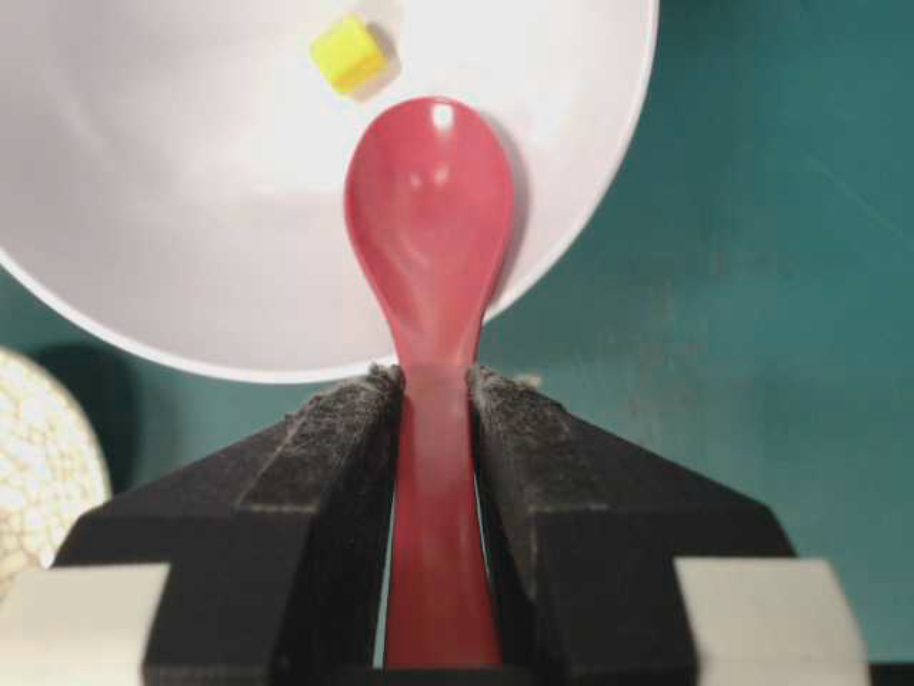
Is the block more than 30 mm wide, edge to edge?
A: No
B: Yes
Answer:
A
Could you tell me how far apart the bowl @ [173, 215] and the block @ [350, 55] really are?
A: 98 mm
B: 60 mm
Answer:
B
